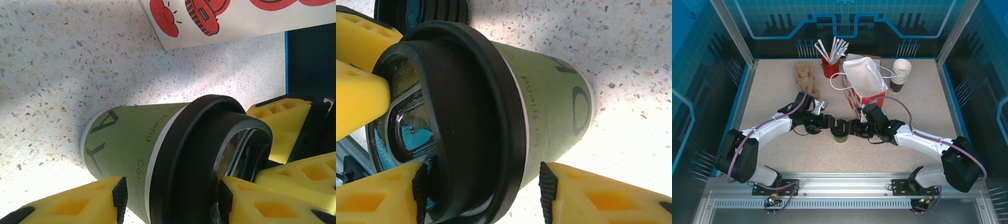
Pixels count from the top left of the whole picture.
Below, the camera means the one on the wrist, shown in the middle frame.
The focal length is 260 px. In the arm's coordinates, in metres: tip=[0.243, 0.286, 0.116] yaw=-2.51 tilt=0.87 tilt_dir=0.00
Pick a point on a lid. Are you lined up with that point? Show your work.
Lid: pixel (466, 136)
Spot straight below the gripper: (484, 175)
Gap right in the picture ≈ 0.003 m
Gap up in the picture ≈ 0.016 m
Picture right, in the arm's axes = (cos(yaw), sin(yaw)) = (cos(-2.51), sin(-2.51)) = (-0.807, -0.590)
Picture up, in the arm's axes = (-sin(yaw), cos(yaw)) = (0.590, -0.807)
Move = gap right × picture right + gap up × picture up = 0.003 × (-0.807, -0.590) + 0.016 × (0.590, -0.807) = (0.007, -0.015) m
Goal = tip + move = (0.243, 0.286) + (0.007, -0.015) = (0.250, 0.271) m
Length of the move = √(0.007² + (-0.015)²) = 0.017 m
Lined up (within 0.02 m)? 0.017 < 0.02, so yes
